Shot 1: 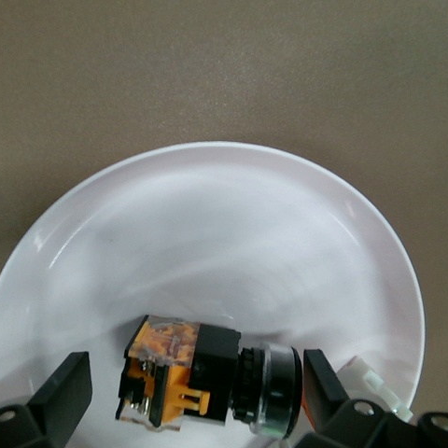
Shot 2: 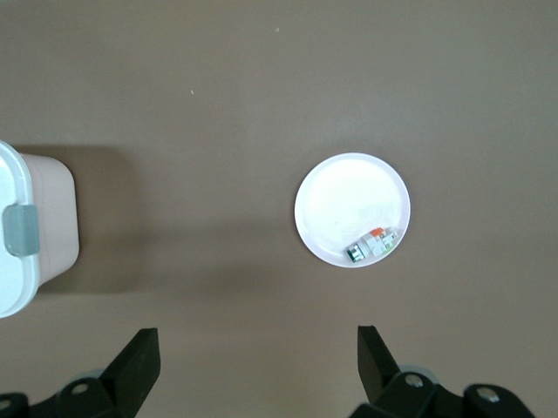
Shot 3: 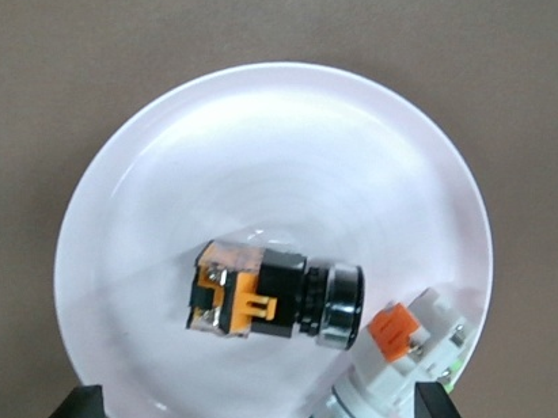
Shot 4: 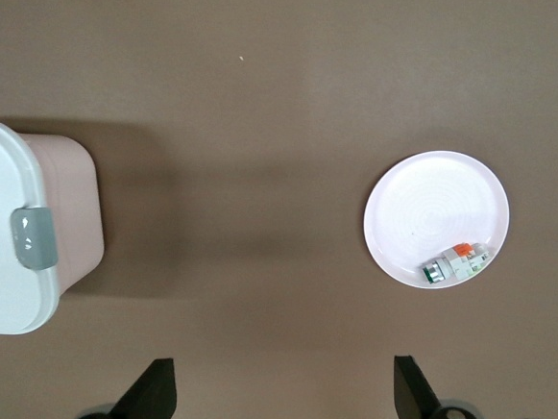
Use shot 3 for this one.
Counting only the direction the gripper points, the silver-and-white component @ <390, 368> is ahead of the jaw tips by 5.0 cm.
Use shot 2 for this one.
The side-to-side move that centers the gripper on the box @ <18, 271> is 32.2 cm left.
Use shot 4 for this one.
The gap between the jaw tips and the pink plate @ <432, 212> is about 38.1 cm.
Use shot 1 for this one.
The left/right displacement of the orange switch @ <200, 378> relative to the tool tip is 0.3 cm right.
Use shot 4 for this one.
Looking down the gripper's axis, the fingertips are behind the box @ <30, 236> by 21.8 cm.
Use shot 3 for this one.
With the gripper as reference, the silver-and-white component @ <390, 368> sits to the right.
